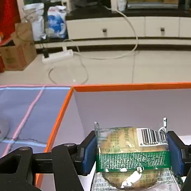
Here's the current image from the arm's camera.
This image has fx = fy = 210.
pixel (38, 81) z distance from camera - 1.311 meters
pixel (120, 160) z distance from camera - 0.121 meters
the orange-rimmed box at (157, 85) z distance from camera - 0.246 meters
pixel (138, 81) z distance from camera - 1.153 meters
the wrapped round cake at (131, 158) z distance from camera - 0.120 meters
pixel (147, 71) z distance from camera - 1.225 meters
